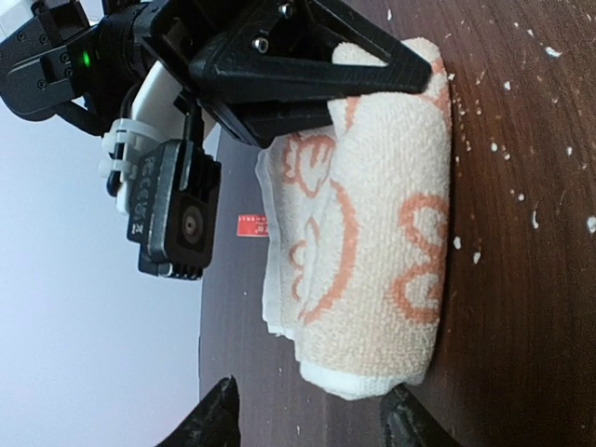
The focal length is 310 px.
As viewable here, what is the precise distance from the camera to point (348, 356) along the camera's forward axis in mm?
81

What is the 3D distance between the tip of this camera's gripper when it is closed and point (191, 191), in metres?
0.09

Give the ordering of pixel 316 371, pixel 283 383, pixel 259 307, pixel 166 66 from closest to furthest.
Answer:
1. pixel 316 371
2. pixel 166 66
3. pixel 283 383
4. pixel 259 307

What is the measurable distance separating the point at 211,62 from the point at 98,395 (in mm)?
603

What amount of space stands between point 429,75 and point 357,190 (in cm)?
5.5

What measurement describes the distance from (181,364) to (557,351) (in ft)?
1.94

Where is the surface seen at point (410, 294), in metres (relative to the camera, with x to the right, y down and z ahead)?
(0.029, 0.017, 0.083)

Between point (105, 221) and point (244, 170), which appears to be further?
point (105, 221)

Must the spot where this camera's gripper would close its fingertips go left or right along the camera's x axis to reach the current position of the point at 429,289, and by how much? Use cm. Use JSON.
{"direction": "right", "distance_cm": 3.5}

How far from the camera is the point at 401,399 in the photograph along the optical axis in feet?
0.25

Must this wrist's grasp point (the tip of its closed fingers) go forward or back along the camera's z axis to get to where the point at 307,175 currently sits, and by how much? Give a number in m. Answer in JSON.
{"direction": "forward", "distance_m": 0.065}

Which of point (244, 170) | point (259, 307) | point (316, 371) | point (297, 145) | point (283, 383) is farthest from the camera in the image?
point (244, 170)

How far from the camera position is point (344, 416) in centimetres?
14.1

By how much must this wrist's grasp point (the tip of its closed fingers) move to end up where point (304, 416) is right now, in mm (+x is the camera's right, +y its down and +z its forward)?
(-2, 63, 82)

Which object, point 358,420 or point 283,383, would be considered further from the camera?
point 283,383

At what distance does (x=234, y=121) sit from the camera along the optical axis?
14.4 cm

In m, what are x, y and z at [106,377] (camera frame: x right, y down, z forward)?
(-0.364, 0.264, 0.452)

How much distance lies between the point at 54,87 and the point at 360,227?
0.19m

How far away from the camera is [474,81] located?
3.88 inches

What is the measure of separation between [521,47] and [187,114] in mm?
137

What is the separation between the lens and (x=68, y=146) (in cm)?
48.7

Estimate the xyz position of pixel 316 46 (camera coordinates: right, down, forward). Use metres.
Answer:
(0.005, -0.085, 0.125)

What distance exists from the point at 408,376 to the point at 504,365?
0.03m

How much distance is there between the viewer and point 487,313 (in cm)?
8.6

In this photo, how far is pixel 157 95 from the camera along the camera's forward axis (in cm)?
11.5

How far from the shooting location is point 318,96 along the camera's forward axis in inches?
4.23

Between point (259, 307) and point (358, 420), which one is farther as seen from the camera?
point (259, 307)
